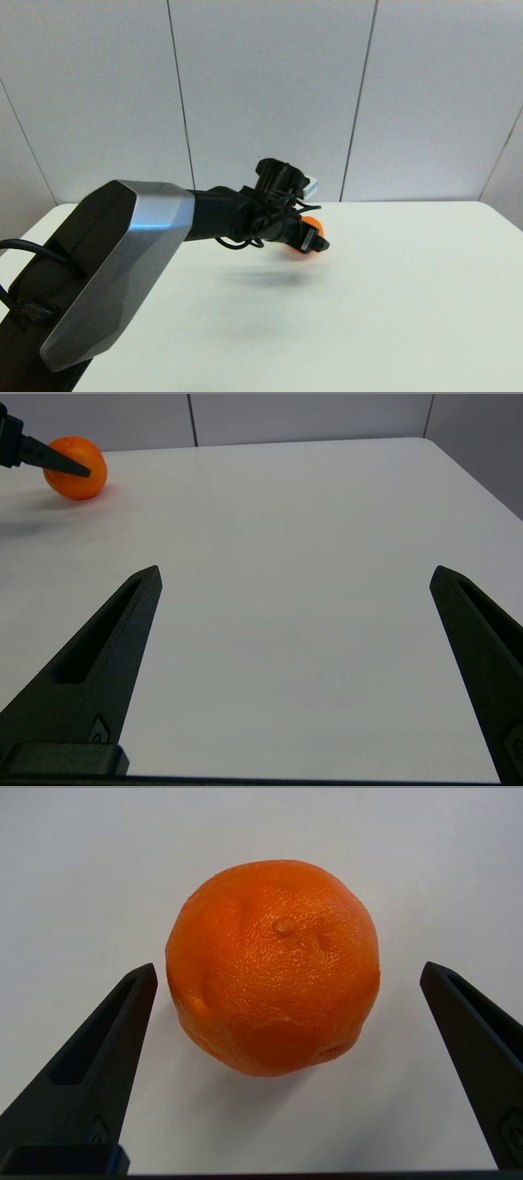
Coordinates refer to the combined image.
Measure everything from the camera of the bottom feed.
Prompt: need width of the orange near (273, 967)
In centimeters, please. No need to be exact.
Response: Just about 7cm.

